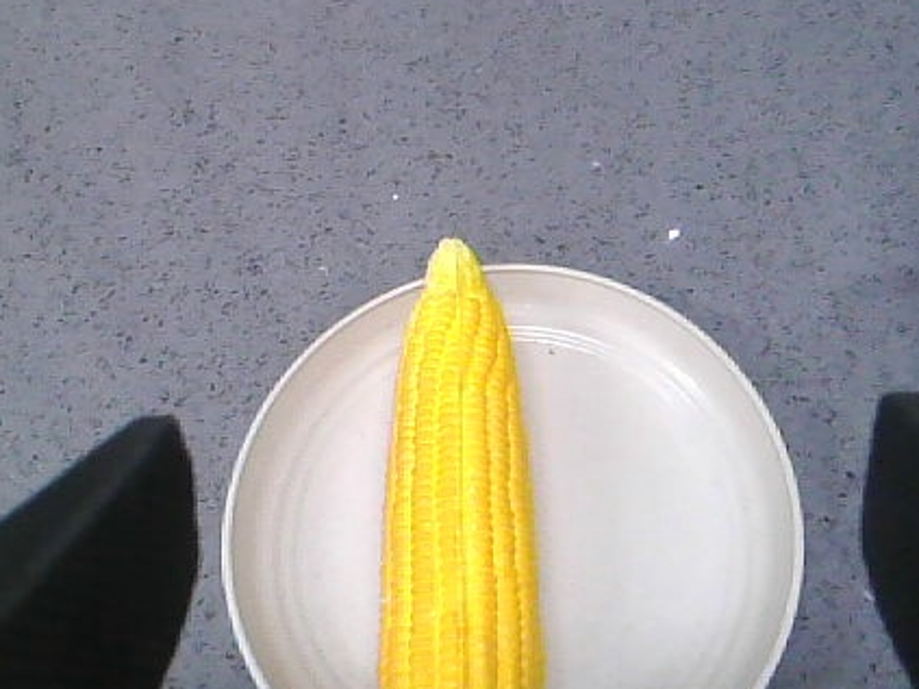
(1) What vertical correction in the tool frame aligns the tool tip with the corn?
a. 161 millimeters down
b. 161 millimeters up
Solution: a
(2) State the lateral offset of the corn with respect to the gripper tips. In millimeters, please. A rough figure will do.
Solution: 16 millimeters left
(3) how to center the jaws on the white plate? left or right, up or down, how much
a. 55 millimeters left, then 174 millimeters down
b. 55 millimeters right, then 174 millimeters down
c. 55 millimeters left, then 174 millimeters up
d. 55 millimeters right, then 174 millimeters up
Solution: b
(4) Project the fingertip-to-white plate vector onto the approach axis: how long is it?
a. 730 millimeters
b. 216 millimeters
c. 397 millimeters
Solution: b
